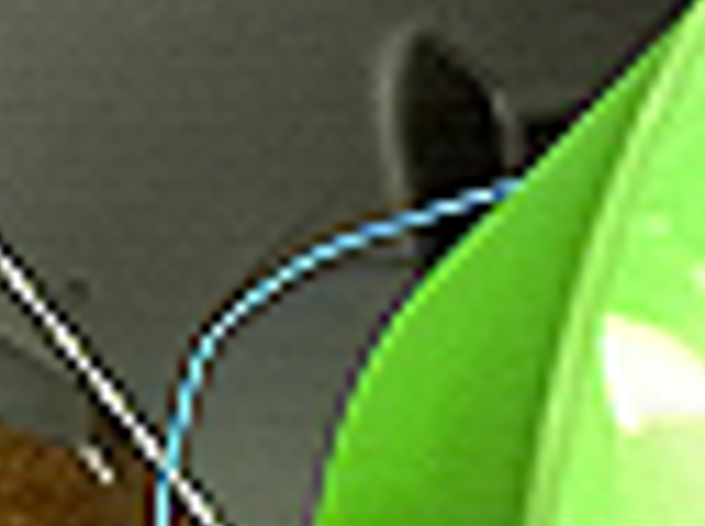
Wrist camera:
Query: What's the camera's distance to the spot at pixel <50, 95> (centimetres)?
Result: 40.1cm.
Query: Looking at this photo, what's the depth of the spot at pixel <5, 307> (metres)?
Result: 0.378m.
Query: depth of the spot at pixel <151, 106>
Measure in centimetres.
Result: 41.4cm.
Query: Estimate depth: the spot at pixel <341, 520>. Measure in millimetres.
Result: 148mm.
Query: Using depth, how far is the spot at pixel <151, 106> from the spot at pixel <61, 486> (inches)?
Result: 15.4in.
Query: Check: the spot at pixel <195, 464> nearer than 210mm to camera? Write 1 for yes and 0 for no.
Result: 0
